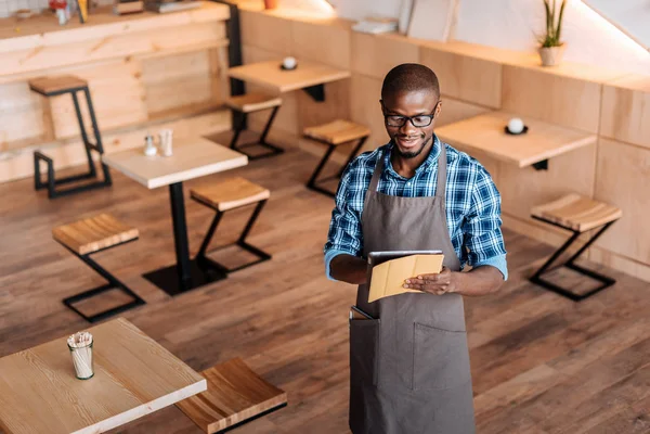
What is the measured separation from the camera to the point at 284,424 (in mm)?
3689

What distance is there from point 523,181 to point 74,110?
3.64 meters

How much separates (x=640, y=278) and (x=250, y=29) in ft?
13.1

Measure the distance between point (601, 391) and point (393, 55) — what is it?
2.97m

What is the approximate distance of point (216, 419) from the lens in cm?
333

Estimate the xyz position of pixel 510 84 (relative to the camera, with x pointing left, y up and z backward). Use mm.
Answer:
(-1115, 797, -5215)

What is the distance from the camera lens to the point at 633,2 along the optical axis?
470 cm

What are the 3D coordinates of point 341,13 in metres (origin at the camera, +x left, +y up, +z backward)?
(-0.13, 1.58, -6.75)

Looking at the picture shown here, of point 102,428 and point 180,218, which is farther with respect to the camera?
point 180,218

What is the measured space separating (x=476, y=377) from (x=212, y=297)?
5.24ft

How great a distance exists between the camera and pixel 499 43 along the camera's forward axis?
5.58 meters

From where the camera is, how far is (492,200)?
2229 millimetres

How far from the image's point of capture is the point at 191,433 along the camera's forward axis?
3.65 metres

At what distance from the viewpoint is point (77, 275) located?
5.14m

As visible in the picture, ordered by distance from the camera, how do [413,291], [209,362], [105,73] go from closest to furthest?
1. [413,291]
2. [209,362]
3. [105,73]

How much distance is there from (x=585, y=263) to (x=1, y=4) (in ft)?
15.8

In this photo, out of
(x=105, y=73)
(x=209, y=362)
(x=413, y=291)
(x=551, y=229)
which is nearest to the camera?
(x=413, y=291)

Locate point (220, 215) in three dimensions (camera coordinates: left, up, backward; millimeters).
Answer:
(605, 9, -5023)

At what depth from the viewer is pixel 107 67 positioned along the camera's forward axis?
694cm

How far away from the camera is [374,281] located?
2.16 metres

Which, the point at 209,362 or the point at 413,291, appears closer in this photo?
the point at 413,291

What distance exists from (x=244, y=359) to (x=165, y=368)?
4.61ft

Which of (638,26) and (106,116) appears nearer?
(638,26)
